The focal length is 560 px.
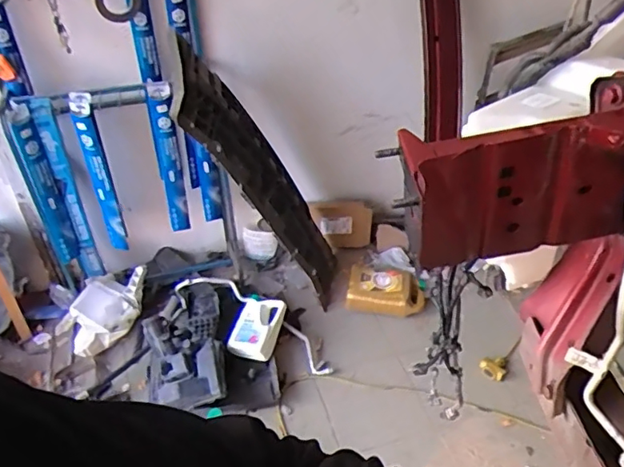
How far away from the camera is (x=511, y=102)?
63.7 cm

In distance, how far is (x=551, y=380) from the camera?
60.6 centimetres

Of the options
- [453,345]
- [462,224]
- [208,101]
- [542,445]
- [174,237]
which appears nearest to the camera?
[462,224]

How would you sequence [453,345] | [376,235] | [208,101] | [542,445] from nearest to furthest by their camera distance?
[453,345] → [208,101] → [542,445] → [376,235]

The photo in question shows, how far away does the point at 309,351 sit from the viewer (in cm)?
188.6

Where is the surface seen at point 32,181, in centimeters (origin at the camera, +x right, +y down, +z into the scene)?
(-81.1, -15.2, 163.8)

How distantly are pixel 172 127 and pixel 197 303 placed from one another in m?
0.610

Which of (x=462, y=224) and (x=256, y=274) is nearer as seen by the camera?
(x=462, y=224)

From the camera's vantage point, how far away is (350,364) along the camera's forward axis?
1940 millimetres

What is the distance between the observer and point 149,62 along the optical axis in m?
1.607

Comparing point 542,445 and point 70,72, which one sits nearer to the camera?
point 70,72

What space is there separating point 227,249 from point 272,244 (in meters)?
0.195

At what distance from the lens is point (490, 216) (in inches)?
19.89

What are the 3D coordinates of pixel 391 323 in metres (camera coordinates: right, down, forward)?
(0.279, 0.316, 1.981)

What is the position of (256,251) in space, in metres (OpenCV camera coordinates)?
(-0.216, 0.070, 2.195)

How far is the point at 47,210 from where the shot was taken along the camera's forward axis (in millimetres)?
1670

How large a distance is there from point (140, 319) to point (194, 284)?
8.65 inches

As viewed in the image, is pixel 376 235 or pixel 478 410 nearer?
pixel 478 410

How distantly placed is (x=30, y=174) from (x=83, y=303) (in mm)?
460

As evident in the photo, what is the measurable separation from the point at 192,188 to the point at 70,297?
56.4 centimetres

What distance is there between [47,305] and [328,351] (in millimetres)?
989

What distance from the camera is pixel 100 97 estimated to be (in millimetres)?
1584

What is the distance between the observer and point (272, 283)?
2178 mm
